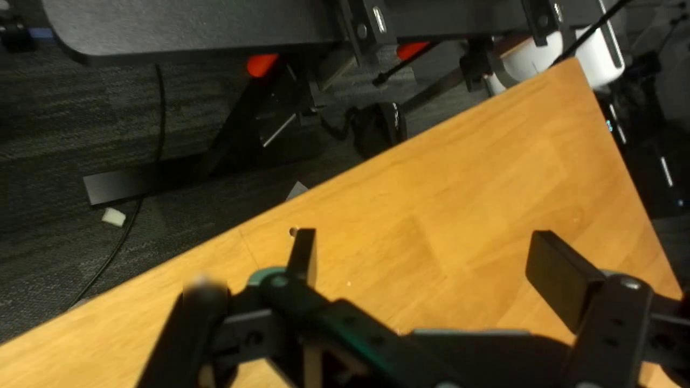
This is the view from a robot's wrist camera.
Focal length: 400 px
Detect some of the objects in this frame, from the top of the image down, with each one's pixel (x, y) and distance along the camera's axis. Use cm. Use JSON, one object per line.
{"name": "black desk", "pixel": [94, 32], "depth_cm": 21.5}
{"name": "black cable", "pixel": [341, 134], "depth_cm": 119.5}
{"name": "white foam block", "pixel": [112, 216], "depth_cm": 85.8}

